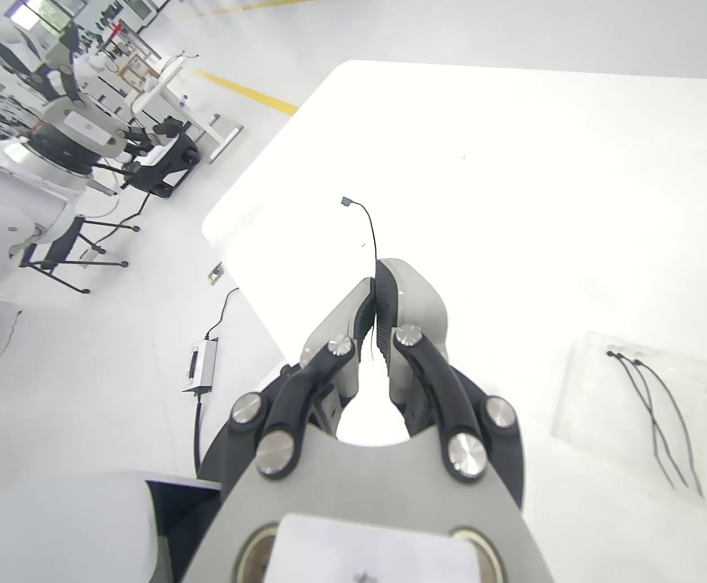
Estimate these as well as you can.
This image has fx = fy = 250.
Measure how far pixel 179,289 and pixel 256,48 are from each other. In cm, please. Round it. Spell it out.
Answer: three hundred fifteen centimetres
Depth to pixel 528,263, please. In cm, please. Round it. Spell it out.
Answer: twenty-seven centimetres
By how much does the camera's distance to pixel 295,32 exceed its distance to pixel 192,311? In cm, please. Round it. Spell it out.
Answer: eighty-six centimetres
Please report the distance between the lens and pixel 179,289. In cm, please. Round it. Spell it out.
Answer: one hundred ninety-eight centimetres
